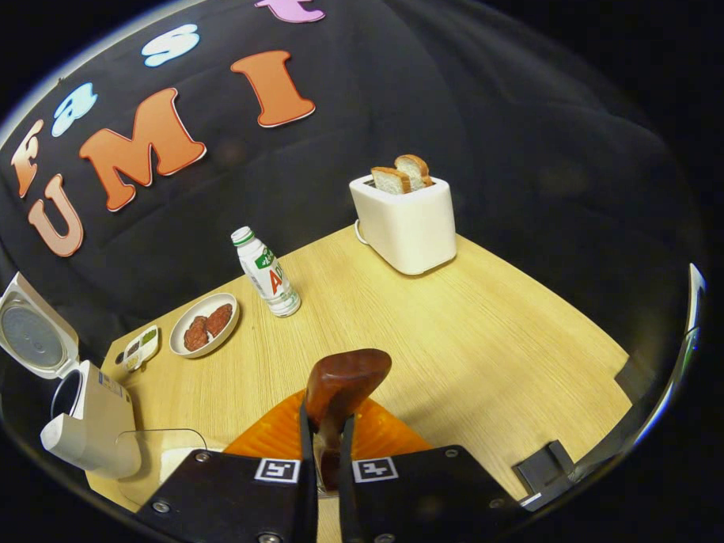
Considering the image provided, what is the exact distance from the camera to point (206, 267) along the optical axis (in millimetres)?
678

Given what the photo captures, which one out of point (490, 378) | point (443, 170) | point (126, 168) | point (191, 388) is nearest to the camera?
point (490, 378)

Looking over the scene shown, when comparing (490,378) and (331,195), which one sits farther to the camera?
(331,195)

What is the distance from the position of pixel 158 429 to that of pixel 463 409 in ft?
1.65

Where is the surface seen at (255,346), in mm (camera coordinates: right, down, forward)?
(-187, 154, 407)

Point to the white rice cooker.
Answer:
(88, 419)

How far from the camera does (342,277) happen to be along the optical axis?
20.36 inches

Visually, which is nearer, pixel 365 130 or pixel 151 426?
pixel 151 426

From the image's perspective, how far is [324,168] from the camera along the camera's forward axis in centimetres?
66.0

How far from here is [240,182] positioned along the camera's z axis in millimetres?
591

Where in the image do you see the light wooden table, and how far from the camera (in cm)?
[487, 337], 30.0 cm

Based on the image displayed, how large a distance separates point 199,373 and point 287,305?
0.24m

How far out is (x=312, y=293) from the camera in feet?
1.64

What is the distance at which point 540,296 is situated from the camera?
0.32 m

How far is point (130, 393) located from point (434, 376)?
0.67 m

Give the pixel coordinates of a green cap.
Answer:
[242,236]

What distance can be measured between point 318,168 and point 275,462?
72.5 cm

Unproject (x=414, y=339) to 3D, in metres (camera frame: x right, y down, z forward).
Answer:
(0.075, 0.106, 0.339)

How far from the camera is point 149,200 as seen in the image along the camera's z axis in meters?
0.50

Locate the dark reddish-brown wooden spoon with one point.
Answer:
(343, 381)

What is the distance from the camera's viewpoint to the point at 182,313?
0.59 m
